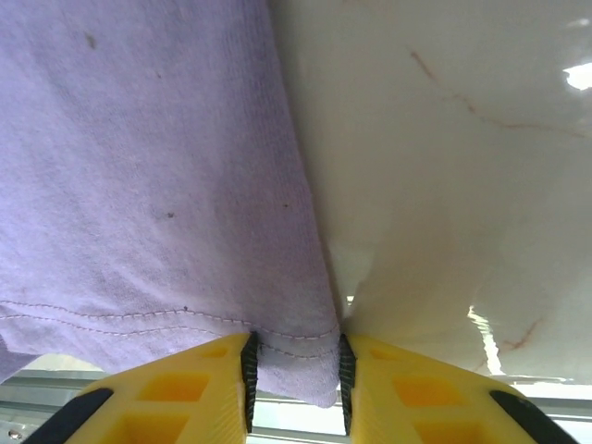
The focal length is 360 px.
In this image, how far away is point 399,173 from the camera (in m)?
0.063

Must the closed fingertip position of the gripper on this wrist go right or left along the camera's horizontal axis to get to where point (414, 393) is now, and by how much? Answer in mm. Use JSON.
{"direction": "right", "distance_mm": 23}

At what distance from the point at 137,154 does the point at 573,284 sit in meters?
0.087

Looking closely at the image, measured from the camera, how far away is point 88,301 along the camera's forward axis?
10.8cm

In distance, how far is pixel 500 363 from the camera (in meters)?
0.084

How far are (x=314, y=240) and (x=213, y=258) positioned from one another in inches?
0.98

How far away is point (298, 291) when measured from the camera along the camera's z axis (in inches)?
3.24

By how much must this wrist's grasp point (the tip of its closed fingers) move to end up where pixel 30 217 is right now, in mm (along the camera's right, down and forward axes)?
(-71, -35, 1)

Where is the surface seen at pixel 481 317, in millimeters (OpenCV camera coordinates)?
(40, 20, 77)

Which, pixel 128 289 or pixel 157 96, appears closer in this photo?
pixel 157 96

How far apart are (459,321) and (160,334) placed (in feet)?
0.263

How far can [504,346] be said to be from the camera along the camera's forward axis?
0.264 ft

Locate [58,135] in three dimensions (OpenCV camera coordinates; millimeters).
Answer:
(-50, -19, 77)

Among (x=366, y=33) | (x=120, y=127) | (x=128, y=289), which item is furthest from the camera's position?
(x=128, y=289)

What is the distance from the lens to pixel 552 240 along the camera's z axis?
62mm

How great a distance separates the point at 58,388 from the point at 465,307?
212 mm

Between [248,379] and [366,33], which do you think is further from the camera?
[248,379]

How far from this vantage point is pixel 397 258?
0.243 feet

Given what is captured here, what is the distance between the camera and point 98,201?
0.084 meters

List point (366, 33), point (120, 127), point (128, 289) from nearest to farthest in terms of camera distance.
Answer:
1. point (366, 33)
2. point (120, 127)
3. point (128, 289)

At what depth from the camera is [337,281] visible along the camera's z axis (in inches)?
3.27

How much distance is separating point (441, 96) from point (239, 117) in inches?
1.27

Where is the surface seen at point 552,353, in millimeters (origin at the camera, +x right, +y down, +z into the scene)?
(56, 28, 78)

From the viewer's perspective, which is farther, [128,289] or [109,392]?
[128,289]

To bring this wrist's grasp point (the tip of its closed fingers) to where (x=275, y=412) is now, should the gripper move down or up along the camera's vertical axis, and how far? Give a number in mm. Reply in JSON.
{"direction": "down", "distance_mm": 37}

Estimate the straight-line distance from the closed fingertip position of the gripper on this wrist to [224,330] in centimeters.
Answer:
2.1

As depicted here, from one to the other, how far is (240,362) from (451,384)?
0.041m
